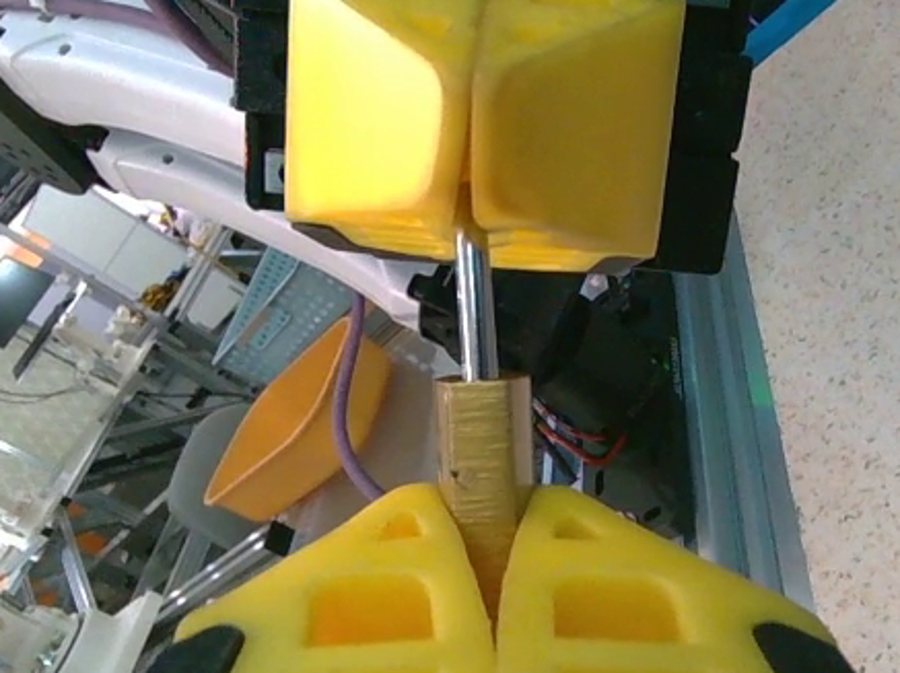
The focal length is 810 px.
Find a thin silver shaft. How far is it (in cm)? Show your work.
Position in the image: (478, 359)
Edge pixels: (472, 241), (481, 380)
Apparent size = √((481 − 472)² + (380 − 241)²) = 139 px
True size ≈ 1.5 cm
Distance from the camera = focal length × true size / apparent size = 810 × 1.5 / 139 = 8.7 cm
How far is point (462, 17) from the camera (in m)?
0.089
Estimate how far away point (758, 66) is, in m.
0.587
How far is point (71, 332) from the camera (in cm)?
307.0
